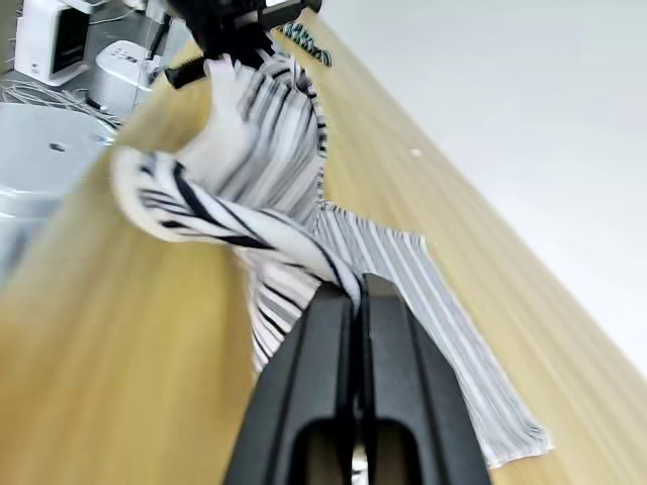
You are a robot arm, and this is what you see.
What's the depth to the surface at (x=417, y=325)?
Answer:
About 0.068 m.
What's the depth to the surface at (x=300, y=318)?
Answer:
About 0.072 m.
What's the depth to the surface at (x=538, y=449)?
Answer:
About 0.286 m.
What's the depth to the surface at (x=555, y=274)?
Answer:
About 0.639 m.
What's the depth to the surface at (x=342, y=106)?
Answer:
About 0.693 m.
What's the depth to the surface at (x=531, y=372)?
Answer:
About 0.361 m.
